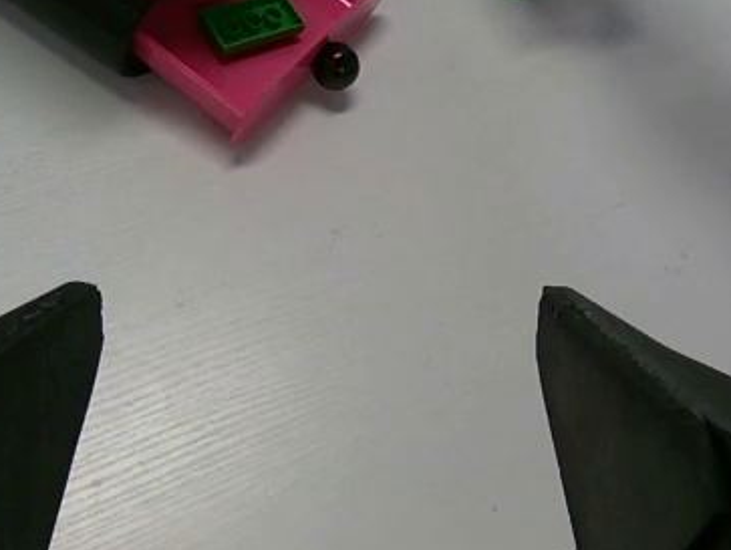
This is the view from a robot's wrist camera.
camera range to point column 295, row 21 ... 50.7 cm
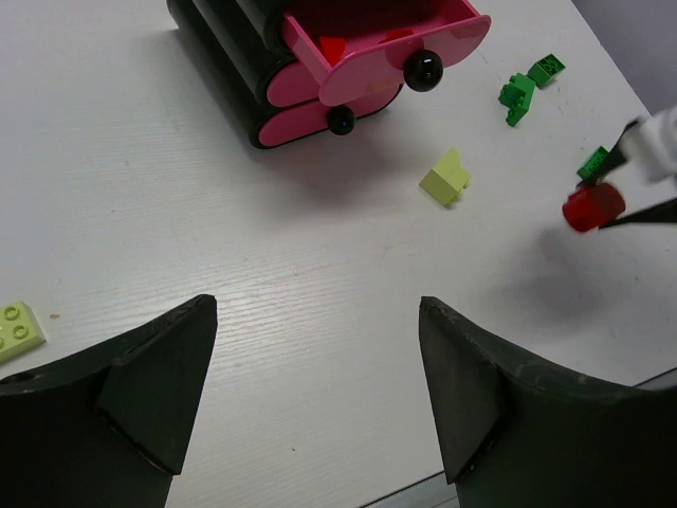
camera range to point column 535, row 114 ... 58.2 cm
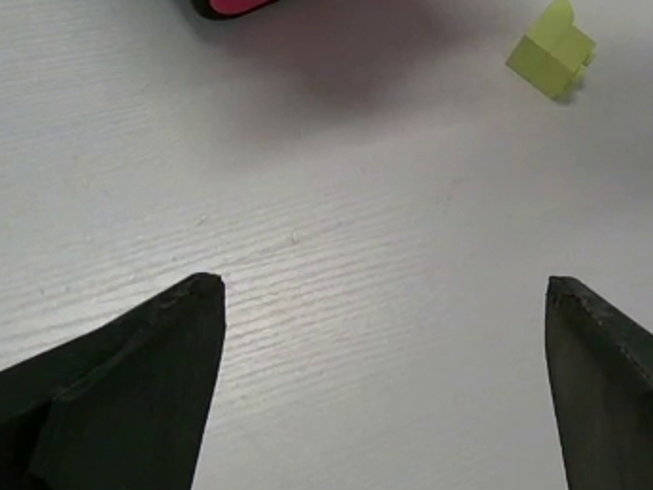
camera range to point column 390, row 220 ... 41.0 cm
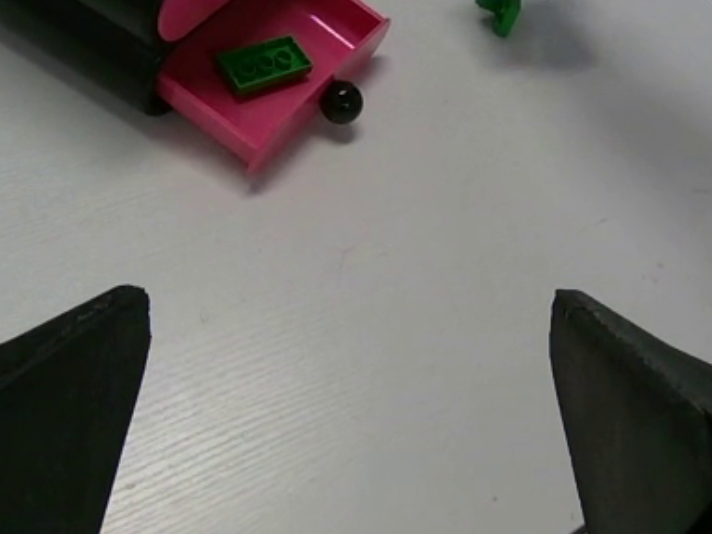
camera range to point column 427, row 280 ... 47.4 cm
